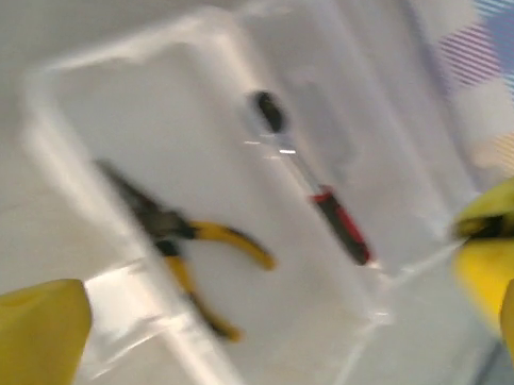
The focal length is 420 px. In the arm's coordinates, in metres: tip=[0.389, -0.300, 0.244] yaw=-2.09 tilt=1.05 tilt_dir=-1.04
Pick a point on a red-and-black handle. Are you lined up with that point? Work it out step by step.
Red-and-black handle: at (346, 231)
Where the gripper would land if it went straight down: (51, 315)
Error right in the picture: about 0.160 m
Error up in the picture: about 0.055 m
Picture right, in the arm's axes = (cos(yaw), sin(yaw)) = (cos(-2.09), sin(-2.09)) = (-0.496, -0.868)
Picture up, in the arm's axes = (-sin(yaw), cos(yaw)) = (0.868, -0.496)
Move = error right * picture right + error up * picture up = 0.160 * (-0.496, -0.868) + 0.055 * (0.868, -0.496) = (-0.032, -0.166) m
Goal = tip + move = (0.389, -0.300) + (-0.032, -0.166) = (0.357, -0.466) m
Length of the move = sqrt((-0.032)^2 + (-0.166)^2) = 0.169 m
Lined up (within 0.02 m)? 0.169 >= 0.02, so no
